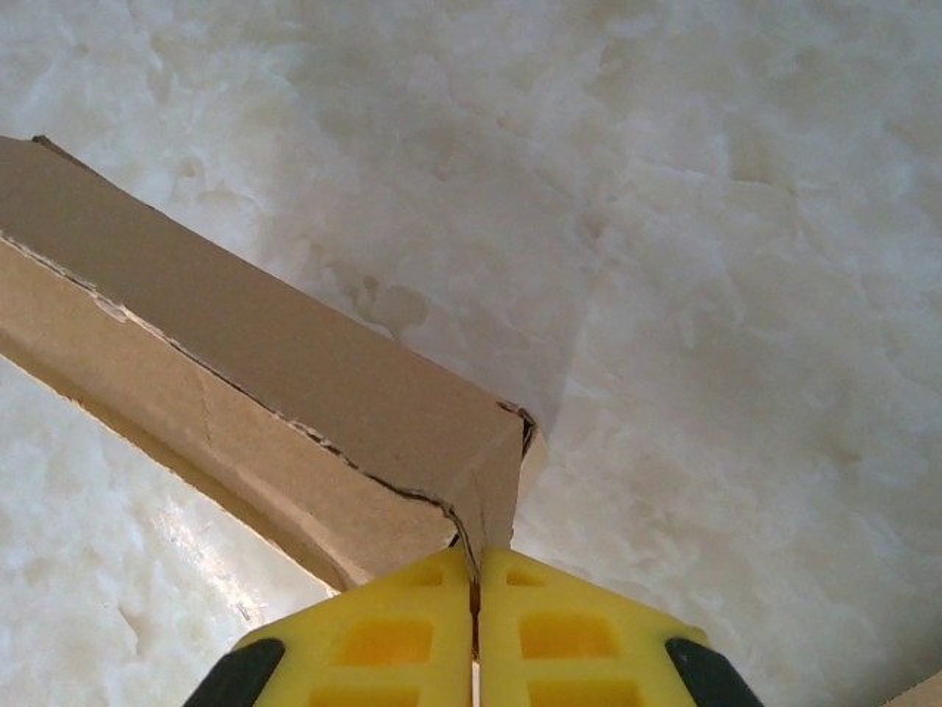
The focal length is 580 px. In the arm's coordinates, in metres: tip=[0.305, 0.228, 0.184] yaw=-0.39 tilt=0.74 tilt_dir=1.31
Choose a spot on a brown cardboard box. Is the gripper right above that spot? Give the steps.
Brown cardboard box: at (364, 457)
Going straight down, the gripper lands at: (520, 546)
Gap right in the image ≈ -0.014 m
Gap up in the image ≈ 0.018 m
Image right, in the arm's axes = (cos(yaw), sin(yaw)) = (cos(-0.39), sin(-0.39)) = (0.925, -0.380)
Image up, in the arm's axes = (-sin(yaw), cos(yaw)) = (0.380, 0.925)
Move = gap right × image right + gap up × image up = -0.014 × (0.925, -0.380) + 0.018 × (0.380, 0.925) = (-0.006, 0.022) m
Goal = tip + move = (0.305, 0.228) + (-0.006, 0.022) = (0.299, 0.250) m
Length of the move = √((-0.006)² + 0.022²) = 0.023 m
Lined up (within 0.02 m)? 0.023 ≥ 0.02, so no
